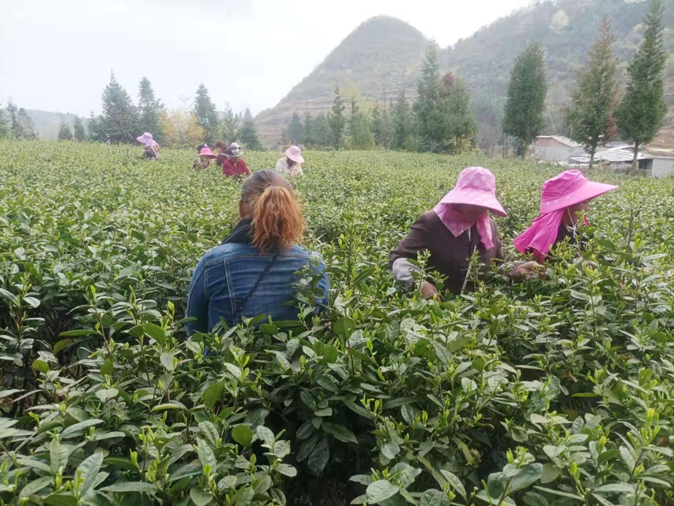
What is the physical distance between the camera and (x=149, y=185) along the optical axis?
261 inches

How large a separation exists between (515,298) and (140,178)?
650cm

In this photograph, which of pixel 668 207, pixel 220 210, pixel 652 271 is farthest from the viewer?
pixel 668 207

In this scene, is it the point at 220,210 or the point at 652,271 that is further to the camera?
the point at 220,210

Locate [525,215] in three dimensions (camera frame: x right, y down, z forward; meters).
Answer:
(2.32, -0.46, 5.69)

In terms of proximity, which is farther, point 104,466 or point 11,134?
point 11,134

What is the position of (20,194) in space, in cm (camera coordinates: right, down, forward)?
(-326, -60, 476)

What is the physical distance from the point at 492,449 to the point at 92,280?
199 cm

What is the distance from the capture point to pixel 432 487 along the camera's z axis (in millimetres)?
1255

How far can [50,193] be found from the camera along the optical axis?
16.2ft

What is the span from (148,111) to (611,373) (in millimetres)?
50575

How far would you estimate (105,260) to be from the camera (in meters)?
2.52

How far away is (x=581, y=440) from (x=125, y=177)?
770cm

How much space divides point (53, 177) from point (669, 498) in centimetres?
761

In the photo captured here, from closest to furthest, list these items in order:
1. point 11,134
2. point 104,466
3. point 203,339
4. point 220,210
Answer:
point 104,466 → point 203,339 → point 220,210 → point 11,134

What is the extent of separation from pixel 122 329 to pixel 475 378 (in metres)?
1.59

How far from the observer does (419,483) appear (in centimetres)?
124

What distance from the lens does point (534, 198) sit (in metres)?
6.37

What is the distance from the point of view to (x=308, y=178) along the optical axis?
7.92 meters

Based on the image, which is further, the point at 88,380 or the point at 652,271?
the point at 652,271

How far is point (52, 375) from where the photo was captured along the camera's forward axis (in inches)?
55.9

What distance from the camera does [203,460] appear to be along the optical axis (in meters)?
1.01

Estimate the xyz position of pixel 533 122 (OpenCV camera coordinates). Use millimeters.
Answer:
(14358, -9536, 33699)
